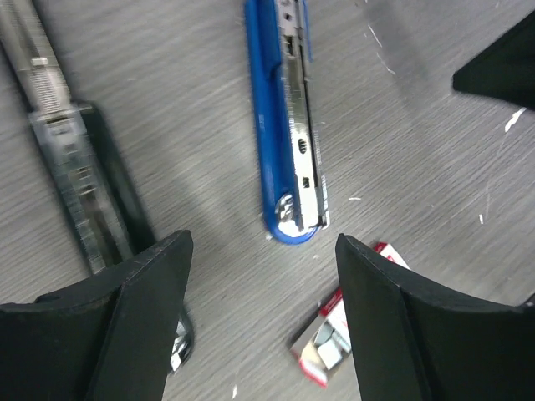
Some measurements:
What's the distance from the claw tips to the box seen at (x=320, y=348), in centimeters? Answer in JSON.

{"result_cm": 11.2}

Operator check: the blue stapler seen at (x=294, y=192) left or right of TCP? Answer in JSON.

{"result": "right"}

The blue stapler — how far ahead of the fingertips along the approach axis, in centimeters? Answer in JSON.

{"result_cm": 4.1}

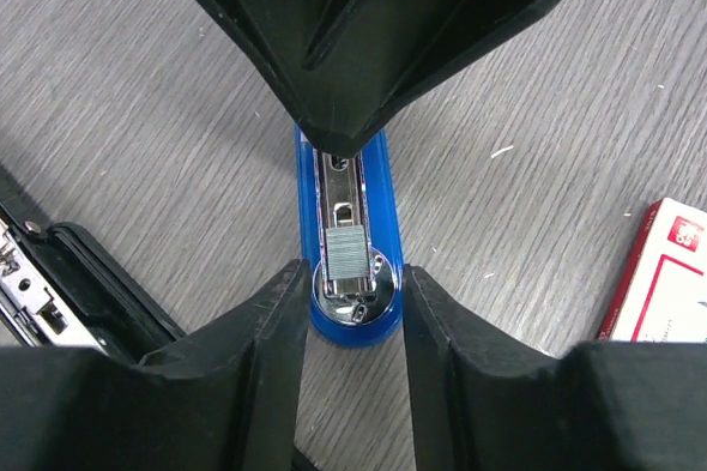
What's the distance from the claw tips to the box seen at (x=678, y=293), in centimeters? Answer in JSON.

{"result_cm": 10.7}

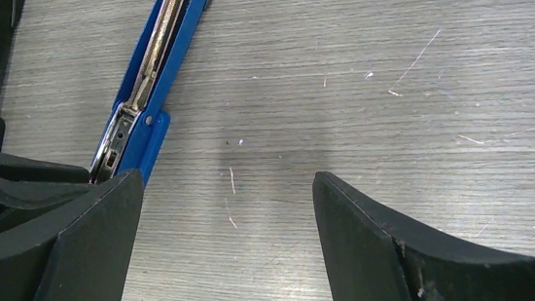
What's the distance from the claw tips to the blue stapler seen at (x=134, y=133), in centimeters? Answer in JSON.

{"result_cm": 10.5}

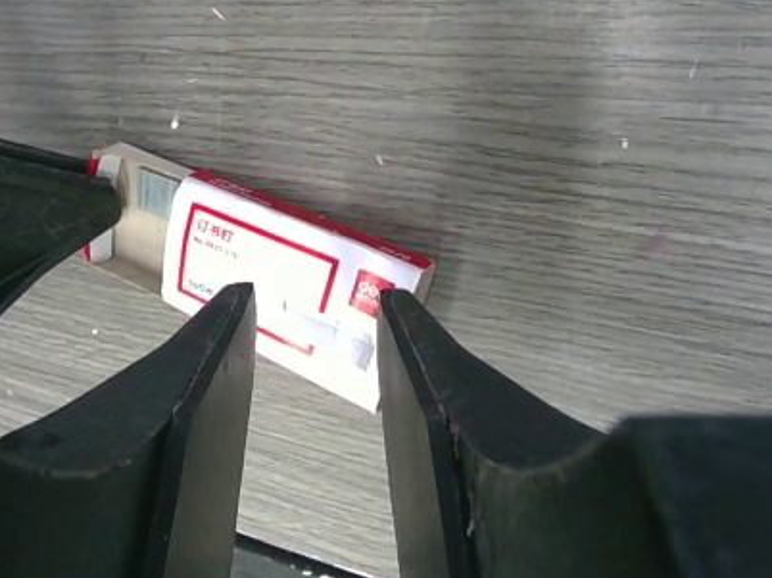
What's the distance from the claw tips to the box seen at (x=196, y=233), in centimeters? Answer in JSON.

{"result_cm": 5.8}

